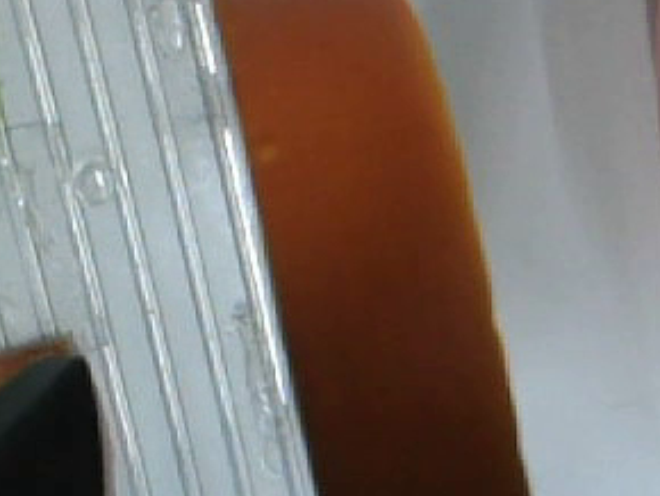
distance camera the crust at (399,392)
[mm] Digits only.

95

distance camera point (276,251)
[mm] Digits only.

93

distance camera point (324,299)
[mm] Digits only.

94

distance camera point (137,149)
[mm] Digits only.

232

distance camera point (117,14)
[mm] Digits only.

225

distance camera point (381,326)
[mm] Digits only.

95

